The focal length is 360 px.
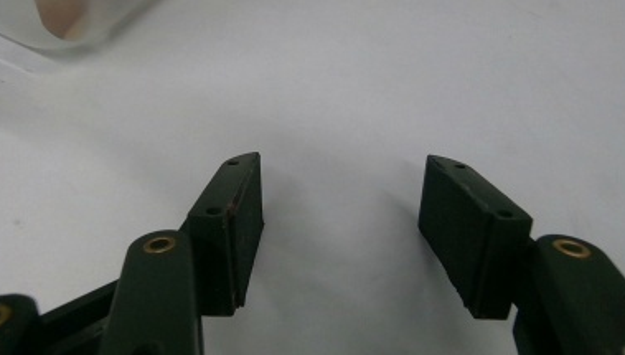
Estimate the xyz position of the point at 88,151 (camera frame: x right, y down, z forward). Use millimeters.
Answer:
(-78, -9, 124)

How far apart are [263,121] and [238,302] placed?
74mm

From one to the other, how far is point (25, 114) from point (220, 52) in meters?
0.075

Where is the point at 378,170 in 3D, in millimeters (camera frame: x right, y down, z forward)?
(23, -2, 124)

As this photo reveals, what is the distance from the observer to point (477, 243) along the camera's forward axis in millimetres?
71

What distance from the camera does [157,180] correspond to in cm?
12.0

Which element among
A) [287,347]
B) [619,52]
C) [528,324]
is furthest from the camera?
[619,52]

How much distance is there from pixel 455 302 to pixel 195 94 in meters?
0.115

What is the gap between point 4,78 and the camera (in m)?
0.137

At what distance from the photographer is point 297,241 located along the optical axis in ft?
0.366

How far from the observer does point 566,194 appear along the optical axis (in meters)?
0.123

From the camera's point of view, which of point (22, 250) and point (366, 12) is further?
point (366, 12)

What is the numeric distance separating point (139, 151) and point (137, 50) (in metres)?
0.050

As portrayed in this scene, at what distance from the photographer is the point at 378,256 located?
4.35 inches

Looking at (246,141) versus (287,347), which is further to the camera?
(246,141)

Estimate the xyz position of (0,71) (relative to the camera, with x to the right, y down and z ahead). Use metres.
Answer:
(-0.122, -0.042, 0.139)

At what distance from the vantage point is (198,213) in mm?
68

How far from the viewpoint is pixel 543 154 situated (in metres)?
0.130

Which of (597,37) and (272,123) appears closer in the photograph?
(272,123)

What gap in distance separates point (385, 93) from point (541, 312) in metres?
0.097

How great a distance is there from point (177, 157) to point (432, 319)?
9.6 centimetres

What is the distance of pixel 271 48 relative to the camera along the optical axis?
0.488 ft

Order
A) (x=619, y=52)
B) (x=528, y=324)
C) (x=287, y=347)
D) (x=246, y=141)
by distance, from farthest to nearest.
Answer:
(x=619, y=52) → (x=246, y=141) → (x=287, y=347) → (x=528, y=324)
